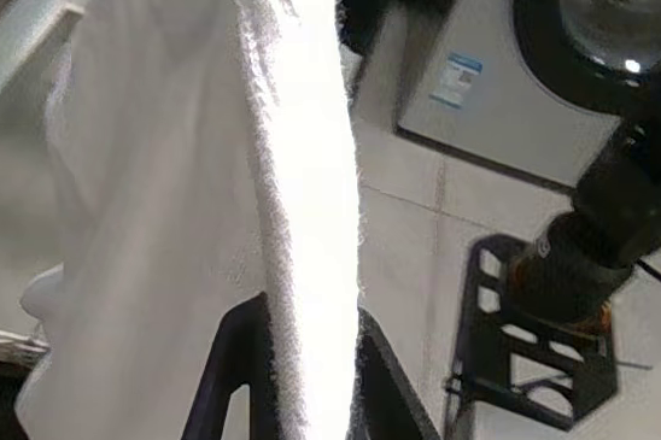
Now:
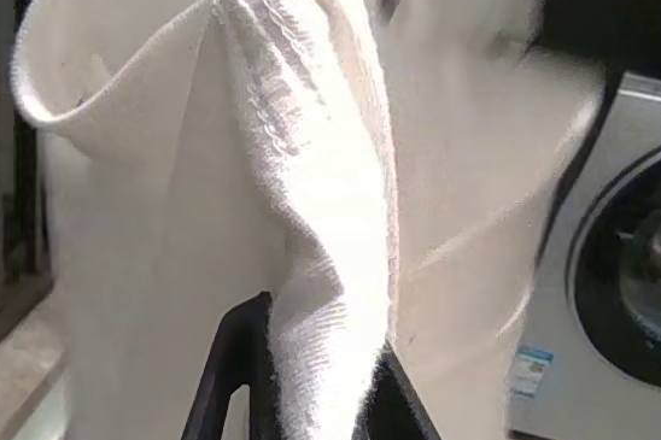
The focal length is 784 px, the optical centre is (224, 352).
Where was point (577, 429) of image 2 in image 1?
[496, 145]
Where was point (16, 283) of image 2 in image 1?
out of view
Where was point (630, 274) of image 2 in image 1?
out of view
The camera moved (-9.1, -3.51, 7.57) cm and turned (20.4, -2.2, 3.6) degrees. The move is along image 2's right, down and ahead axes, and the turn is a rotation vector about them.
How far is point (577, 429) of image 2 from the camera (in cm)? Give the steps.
Same point in image 1: (496, 145)
Lens distortion: small
Without the rotation = (496, 145) rotated by (-20.4, 2.2, -3.6) degrees = (516, 411)
Parallax in x = 516 - 577 = -61 px
Pixels from centre = 516 - 224 = 292 px
Depth = (focal length · move right - pixels from centre · move ahead) / parallax = (784 · (-9.1) - 292 · 7.57) / (-61) = (-7134.4 - 2210.44) / (-61) = -9344.84 / (-61) = 153.2 cm
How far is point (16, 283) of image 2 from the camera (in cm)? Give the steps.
Same point in image 1: out of view, so can't triangulate
Depth by eye ≈ 120.0 cm
